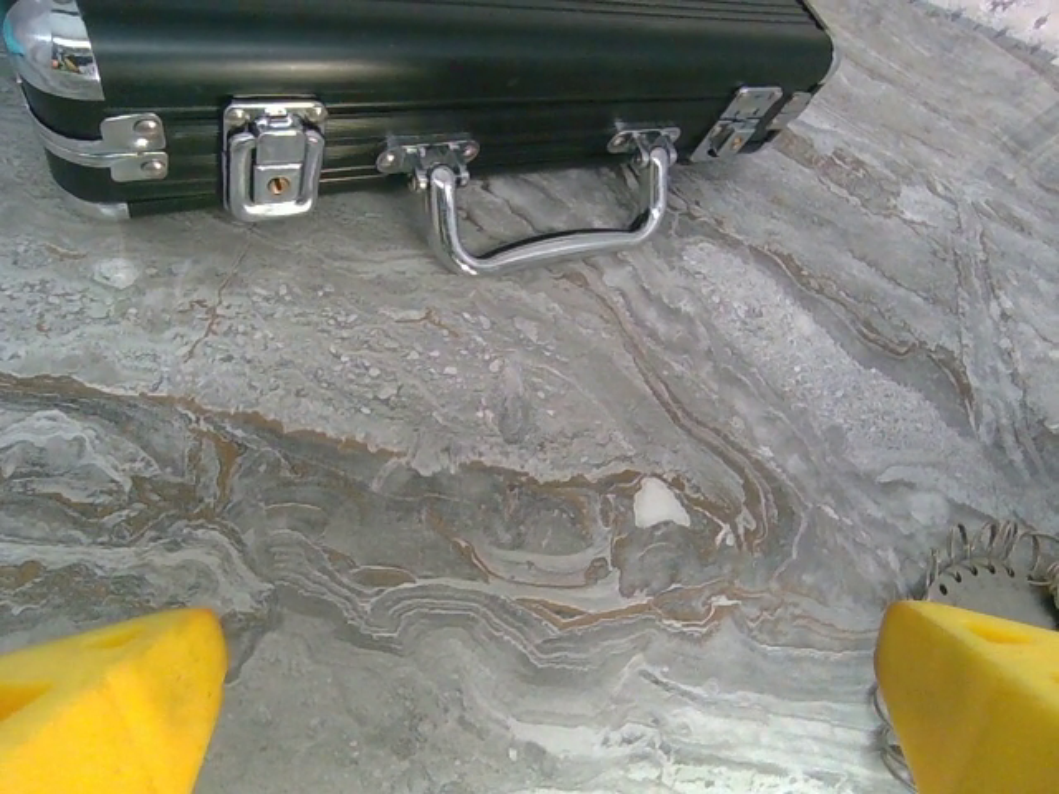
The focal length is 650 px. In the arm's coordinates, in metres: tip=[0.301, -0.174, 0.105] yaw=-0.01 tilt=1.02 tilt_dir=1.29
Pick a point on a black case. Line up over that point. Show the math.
Black case: at (409, 90)
Where the gripper would land: (406, 695)
Offset right in the image: about -0.029 m
Offset up in the image: about 0.153 m
Image right, in the arm's axes = (cos(yaw), sin(yaw)) = (cos(-0.01), sin(-0.01)) = (1.000, -0.010)
Image up, in the arm's axes = (-sin(yaw), cos(yaw)) = (0.010, 1.000)
Move = offset right * image right + offset up * image up = -0.029 * (1.000, -0.010) + 0.153 * (0.010, 1.000) = (-0.027, 0.153) m
Target = tip + move = (0.301, -0.174) + (-0.027, 0.153) = (0.274, -0.021) m
Distance to move = sqrt((-0.027)^2 + 0.153^2) = 0.155 m
Already lined up (within 0.02 m)? 0.155 >= 0.02, so no
